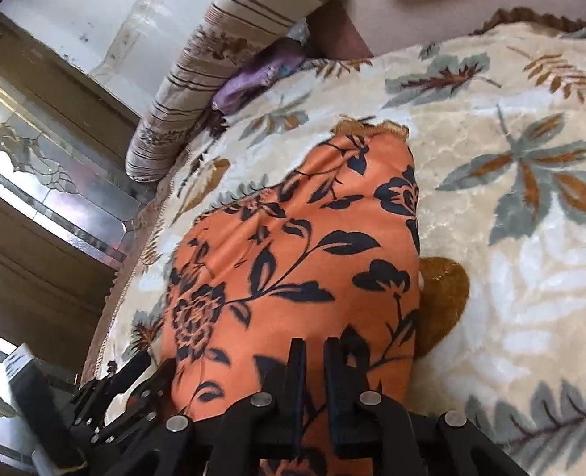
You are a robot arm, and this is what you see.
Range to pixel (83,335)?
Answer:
73.8 centimeters
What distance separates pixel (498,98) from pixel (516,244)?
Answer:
17.5 centimeters
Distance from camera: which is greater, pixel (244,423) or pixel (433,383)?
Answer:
pixel (433,383)
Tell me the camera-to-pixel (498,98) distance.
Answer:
19.9 centimeters
